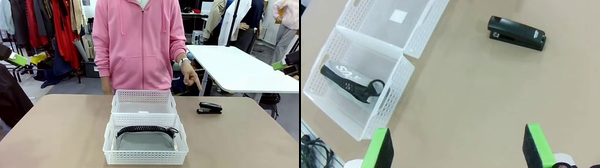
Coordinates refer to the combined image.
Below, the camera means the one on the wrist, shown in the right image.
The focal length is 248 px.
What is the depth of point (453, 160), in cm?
46.4
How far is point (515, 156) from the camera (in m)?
0.422
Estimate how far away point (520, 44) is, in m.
0.493
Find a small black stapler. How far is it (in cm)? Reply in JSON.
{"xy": [516, 32], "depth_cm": 46.6}
